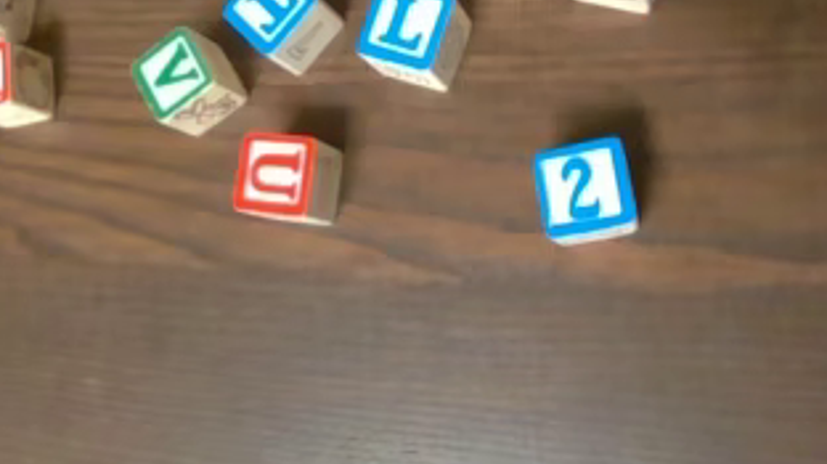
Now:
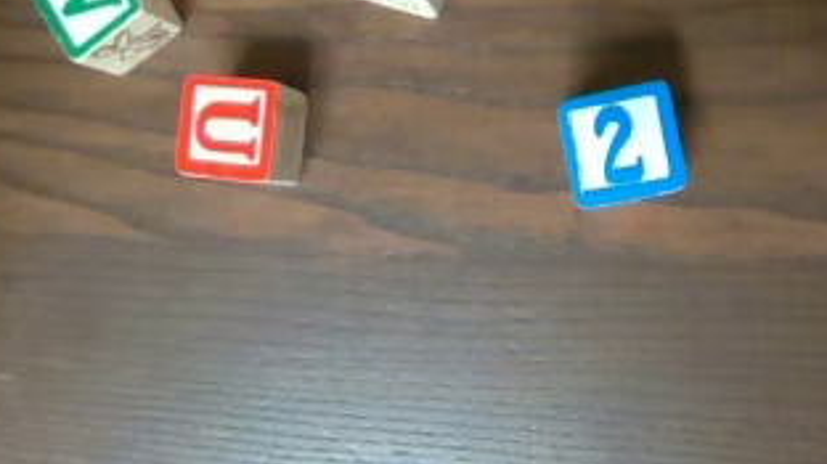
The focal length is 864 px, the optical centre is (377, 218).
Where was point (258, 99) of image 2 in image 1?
[299, 151]
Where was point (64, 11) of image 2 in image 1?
[155, 84]
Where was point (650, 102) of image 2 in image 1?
[606, 153]
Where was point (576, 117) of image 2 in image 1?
[547, 166]
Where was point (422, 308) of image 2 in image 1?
[430, 328]
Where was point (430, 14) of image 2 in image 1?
[441, 88]
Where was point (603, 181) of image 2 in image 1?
[567, 217]
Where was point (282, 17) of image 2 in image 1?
[326, 90]
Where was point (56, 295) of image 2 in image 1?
[137, 313]
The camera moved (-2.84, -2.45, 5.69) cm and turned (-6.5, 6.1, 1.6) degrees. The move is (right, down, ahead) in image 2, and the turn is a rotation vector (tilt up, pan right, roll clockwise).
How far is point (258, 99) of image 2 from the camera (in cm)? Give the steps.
In image 1: (299, 151)
Lens distortion: small
Corrected for the turn = (299, 151) rotated by (6.5, -6.1, -1.6) degrees = (200, 53)
Shift in x = 200 − 258 = -58 px
Pixels from centre = 200 − 377 = -177 px
Depth = (focal length × move right − pixels from centre × move ahead) ÷ shift = (864 × (-2.84) − (-177) × 5.69) ÷ (-58) = (-2453.76 − (-1007.13)) ÷ (-58) = -1446.63 ÷ (-58) = 24.9 cm
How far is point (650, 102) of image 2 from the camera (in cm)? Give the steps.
In image 1: (606, 153)
Lens distortion: small
Corrected for the turn = (606, 153) rotated by (6.5, -6.1, -1.6) degrees = (509, 51)
Shift in x = 509 − 650 = -141 px
Pixels from centre = 509 − 377 = 132 px
Depth = (focal length × move right − pixels from centre × move ahead) ÷ shift = (864 × (-2.84) − 132 × 5.69) ÷ (-141) = (-2453.76 − 751.08) ÷ (-141) = -3204.84 ÷ (-141) = 22.7 cm
